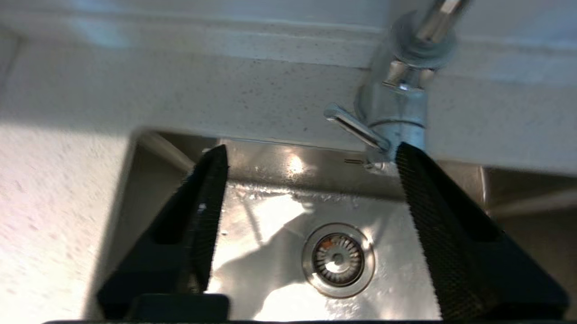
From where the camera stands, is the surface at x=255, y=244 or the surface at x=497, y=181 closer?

the surface at x=497, y=181

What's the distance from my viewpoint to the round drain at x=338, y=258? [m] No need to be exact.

around 0.51 metres

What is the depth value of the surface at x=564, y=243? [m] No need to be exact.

around 0.33 metres

